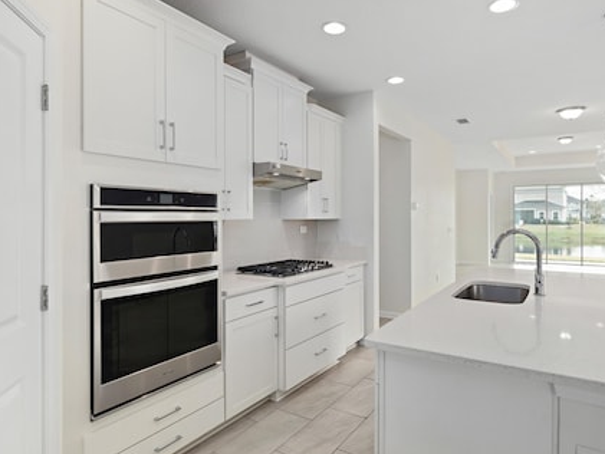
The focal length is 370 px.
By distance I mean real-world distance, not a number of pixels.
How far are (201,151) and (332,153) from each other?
1829 millimetres

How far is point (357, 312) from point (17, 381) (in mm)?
2892

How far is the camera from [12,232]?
1.33m

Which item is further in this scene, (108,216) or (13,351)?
(108,216)

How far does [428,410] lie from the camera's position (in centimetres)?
137

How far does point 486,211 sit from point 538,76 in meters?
6.72

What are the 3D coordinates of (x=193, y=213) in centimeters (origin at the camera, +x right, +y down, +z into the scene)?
(-62, -8, 223)

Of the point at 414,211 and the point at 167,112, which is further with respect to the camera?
the point at 414,211

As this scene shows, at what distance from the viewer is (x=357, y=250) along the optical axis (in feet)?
13.0

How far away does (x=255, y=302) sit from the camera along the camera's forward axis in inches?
104

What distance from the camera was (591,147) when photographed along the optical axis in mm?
7211

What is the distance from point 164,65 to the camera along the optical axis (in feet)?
6.95

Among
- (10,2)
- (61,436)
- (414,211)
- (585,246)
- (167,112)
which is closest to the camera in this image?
(10,2)

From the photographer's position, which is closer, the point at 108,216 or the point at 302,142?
the point at 108,216

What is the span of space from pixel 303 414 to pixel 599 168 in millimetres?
2919

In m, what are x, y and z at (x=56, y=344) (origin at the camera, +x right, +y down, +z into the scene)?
(-0.96, 0.46, 1.59)

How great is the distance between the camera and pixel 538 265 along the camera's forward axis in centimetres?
199

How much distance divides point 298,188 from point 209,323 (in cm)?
169

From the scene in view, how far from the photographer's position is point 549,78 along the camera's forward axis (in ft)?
11.1

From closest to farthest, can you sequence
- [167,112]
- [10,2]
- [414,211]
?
[10,2] < [167,112] < [414,211]

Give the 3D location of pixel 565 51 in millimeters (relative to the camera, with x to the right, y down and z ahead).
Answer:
(2123, -1418, 2798)

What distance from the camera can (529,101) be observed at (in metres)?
4.10

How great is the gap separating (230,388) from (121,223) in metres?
1.27
